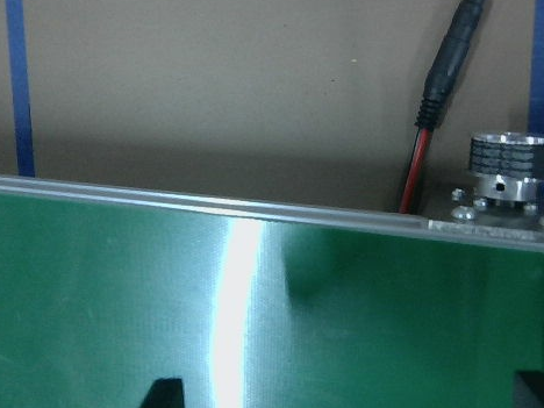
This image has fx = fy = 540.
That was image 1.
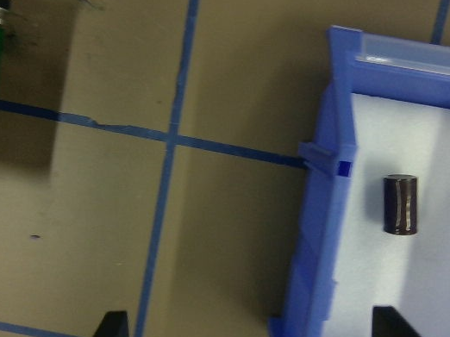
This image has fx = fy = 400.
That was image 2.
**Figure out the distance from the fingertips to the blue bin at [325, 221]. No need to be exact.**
152 millimetres

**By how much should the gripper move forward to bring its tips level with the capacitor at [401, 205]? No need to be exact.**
220 millimetres

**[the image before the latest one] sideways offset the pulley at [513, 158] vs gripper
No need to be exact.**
53 millimetres to the right

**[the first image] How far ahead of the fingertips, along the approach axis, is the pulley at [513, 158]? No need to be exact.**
15 millimetres

